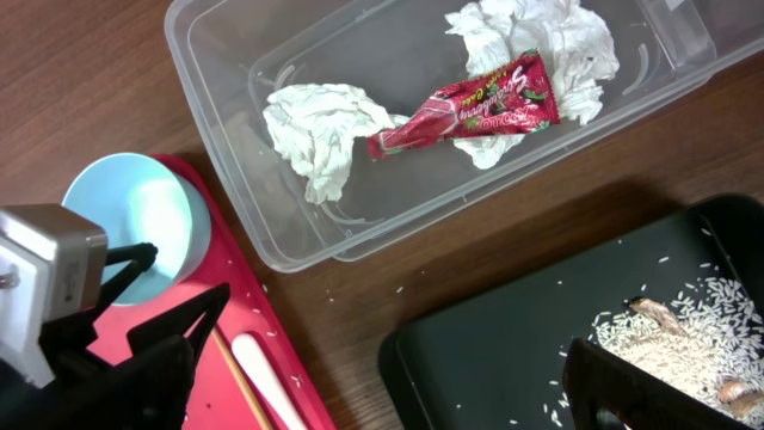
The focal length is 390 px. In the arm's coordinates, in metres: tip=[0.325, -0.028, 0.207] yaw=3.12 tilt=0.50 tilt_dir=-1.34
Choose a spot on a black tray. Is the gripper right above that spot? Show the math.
Black tray: pixel (470, 362)
Going straight down, the gripper lands at: (416, 272)
Error right in the picture ≈ 0.043 m
Error up in the picture ≈ -0.069 m
Picture right, in the arm's axes = (cos(yaw), sin(yaw)) = (cos(3.12), sin(3.12)) = (-1.000, 0.022)
Picture up, in the arm's axes = (-sin(yaw), cos(yaw)) = (-0.022, -1.000)
Move = error right × picture right + error up × picture up = 0.043 × (-1.000, 0.022) + (-0.069) × (-0.022, -1.000) = (-0.041, 0.070) m
New position = tip + move = (0.325, -0.028) + (-0.041, 0.070) = (0.284, 0.042) m
Distance to move = √((-0.041)² + 0.070²) = 0.081 m
Lined up (within 0.02 m)? 0.081 ≥ 0.02, so no
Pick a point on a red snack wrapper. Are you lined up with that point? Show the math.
Red snack wrapper: pixel (499, 103)
Going straight down, the gripper lands at: (416, 272)
Error right in the picture ≈ 0.059 m
Error up in the picture ≈ 0.121 m
Picture right, in the arm's axes = (cos(yaw), sin(yaw)) = (cos(3.12), sin(3.12)) = (-1.000, 0.022)
Picture up, in the arm's axes = (-sin(yaw), cos(yaw)) = (-0.022, -1.000)
Move = error right × picture right + error up × picture up = 0.059 × (-1.000, 0.022) + 0.121 × (-0.022, -1.000) = (-0.062, -0.120) m
New position = tip + move = (0.325, -0.028) + (-0.062, -0.120) = (0.263, -0.148) m
Distance to move = √((-0.062)² + (-0.120)²) = 0.135 m
Lined up (within 0.02 m)? 0.135 ≥ 0.02, so no
